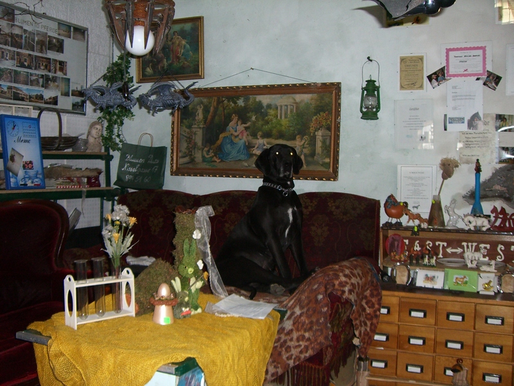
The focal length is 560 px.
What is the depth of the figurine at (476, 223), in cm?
328.3
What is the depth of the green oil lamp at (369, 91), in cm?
353.3
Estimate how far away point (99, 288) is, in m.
2.296
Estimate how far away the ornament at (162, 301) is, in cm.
232.5
